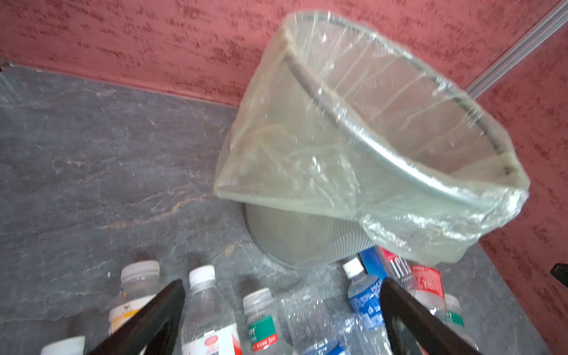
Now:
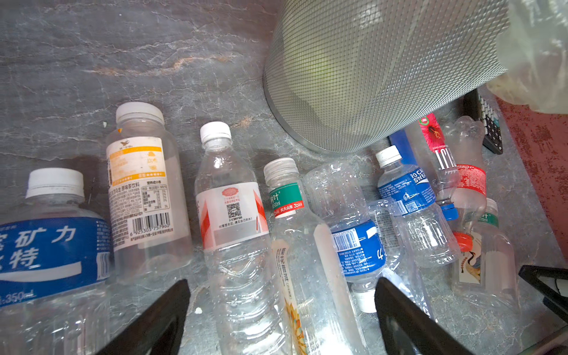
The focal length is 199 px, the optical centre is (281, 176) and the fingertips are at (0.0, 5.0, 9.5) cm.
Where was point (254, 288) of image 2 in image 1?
out of view
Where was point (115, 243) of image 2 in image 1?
out of view
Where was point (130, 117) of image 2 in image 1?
[133, 277]
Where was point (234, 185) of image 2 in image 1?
[215, 333]
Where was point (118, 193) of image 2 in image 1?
out of view
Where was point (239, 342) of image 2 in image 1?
out of view
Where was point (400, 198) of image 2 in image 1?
[366, 311]
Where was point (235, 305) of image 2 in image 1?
out of view
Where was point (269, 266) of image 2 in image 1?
out of view
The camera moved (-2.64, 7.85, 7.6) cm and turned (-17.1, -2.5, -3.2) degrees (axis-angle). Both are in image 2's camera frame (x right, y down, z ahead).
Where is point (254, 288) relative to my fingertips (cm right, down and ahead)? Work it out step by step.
In image 1: out of view, so can't triangulate
Estimated depth ≈ 17.0 cm
Right of the camera ≈ -2.3 cm
Down from the camera ≈ 9.0 cm
Offset = (right, down, depth) - fingertips = (-2.3, 9.0, 17.0) - (0.0, 5.0, 9.5) = (-2.3, 4.0, 7.5) cm
Between the fingers? no
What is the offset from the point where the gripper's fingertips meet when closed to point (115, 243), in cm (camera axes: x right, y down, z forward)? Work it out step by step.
In image 1: out of view, so can't triangulate
Estimated depth ≈ 16.0 cm
Right of the camera ≈ -13.4 cm
Down from the camera ≈ 5.1 cm
Offset = (right, down, depth) - fingertips = (-13.4, 5.1, 16.0) - (0.0, 5.0, 9.5) = (-13.4, 0.1, 6.5) cm
Between the fingers? no
